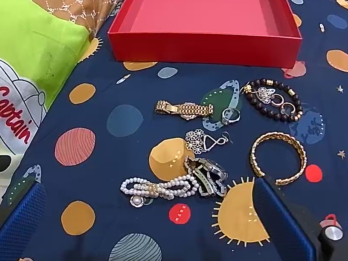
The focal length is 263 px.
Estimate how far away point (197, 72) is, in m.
0.32
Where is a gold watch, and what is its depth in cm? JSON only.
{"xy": [183, 108], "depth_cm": 28.4}
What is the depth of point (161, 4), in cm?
43.5
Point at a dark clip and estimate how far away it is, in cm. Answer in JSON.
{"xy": [209, 175], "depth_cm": 22.9}
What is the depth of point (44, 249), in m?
0.21
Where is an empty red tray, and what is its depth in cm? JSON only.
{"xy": [206, 49], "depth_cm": 30.7}
